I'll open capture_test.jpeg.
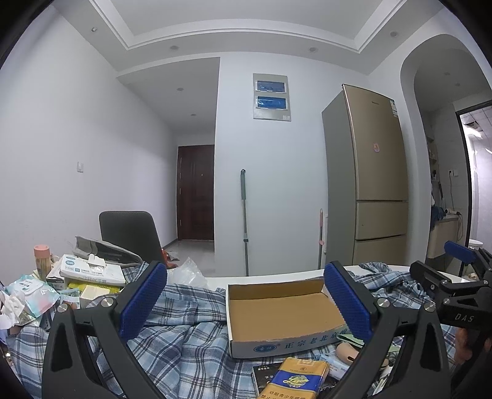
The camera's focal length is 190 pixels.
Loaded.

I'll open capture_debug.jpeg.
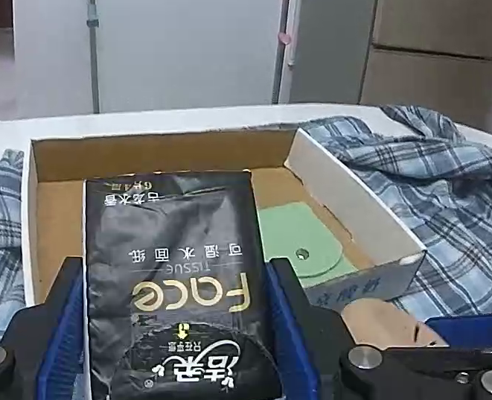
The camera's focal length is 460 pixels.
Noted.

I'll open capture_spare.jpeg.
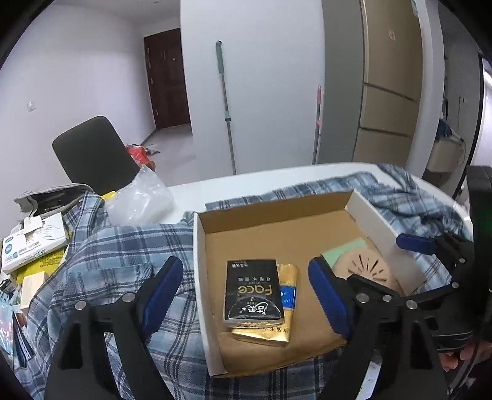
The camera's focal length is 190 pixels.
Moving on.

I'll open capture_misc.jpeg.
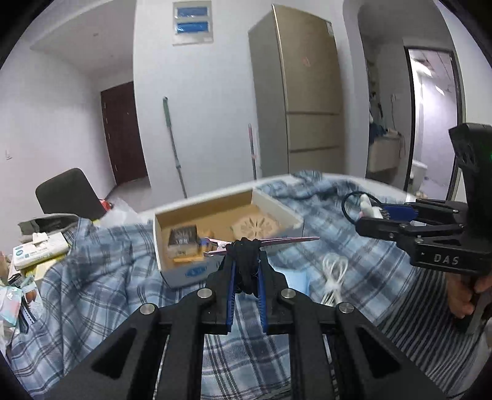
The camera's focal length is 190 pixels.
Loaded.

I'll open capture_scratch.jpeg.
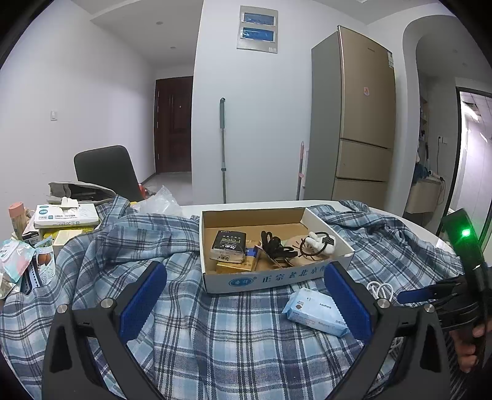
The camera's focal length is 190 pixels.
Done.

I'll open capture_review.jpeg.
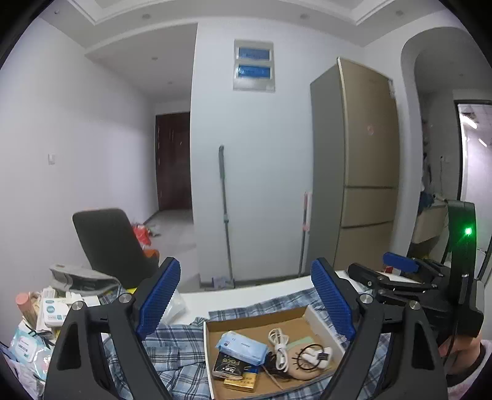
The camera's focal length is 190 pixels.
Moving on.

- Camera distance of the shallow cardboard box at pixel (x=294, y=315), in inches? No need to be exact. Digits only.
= 15
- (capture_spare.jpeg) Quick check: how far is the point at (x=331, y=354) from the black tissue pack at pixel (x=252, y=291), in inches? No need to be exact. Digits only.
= 4
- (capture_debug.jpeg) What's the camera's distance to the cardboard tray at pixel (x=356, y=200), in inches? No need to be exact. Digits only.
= 14
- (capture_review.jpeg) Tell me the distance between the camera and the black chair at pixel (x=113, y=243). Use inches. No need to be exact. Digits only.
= 30
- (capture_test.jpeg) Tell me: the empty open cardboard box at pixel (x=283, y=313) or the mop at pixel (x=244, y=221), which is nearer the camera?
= empty open cardboard box
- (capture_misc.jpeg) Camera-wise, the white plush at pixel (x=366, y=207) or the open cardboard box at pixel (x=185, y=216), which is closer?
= white plush
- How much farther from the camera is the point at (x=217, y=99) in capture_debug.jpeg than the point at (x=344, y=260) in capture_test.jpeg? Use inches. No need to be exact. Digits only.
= 15
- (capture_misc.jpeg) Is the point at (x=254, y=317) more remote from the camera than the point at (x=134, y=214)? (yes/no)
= No.
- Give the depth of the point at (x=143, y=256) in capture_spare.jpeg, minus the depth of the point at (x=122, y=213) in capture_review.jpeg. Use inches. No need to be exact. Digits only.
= -23
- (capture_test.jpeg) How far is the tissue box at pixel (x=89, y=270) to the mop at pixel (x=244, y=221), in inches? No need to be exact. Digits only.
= 49
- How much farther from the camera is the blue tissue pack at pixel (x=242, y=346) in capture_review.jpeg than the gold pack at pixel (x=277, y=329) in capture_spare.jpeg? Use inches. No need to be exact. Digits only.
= 5
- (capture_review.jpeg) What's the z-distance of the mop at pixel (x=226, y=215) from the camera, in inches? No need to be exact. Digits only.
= 56
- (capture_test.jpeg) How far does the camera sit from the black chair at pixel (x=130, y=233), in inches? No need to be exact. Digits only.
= 33
